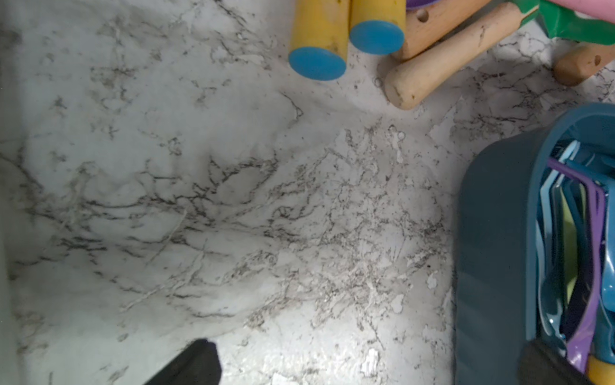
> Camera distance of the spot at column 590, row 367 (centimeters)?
Around 17 cm.
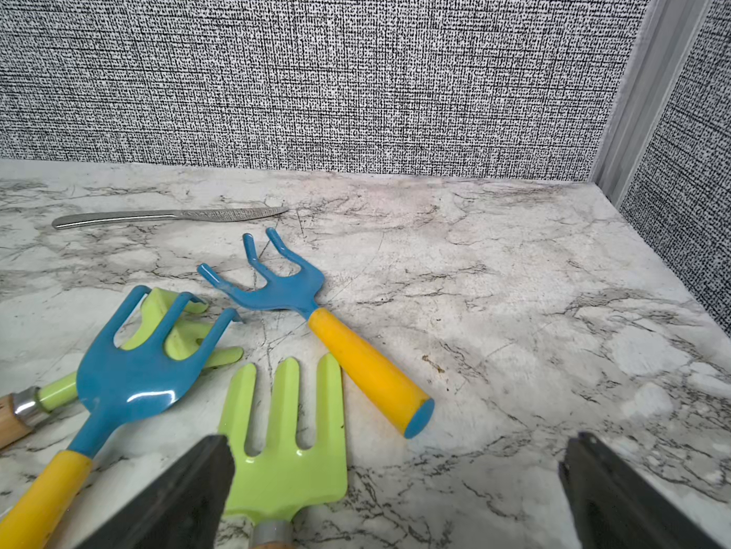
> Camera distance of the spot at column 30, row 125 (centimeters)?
Around 50 cm.
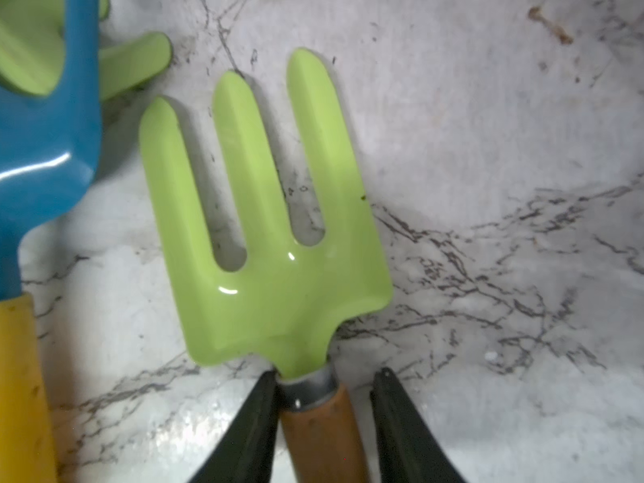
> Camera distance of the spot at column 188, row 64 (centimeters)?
Around 9 cm.
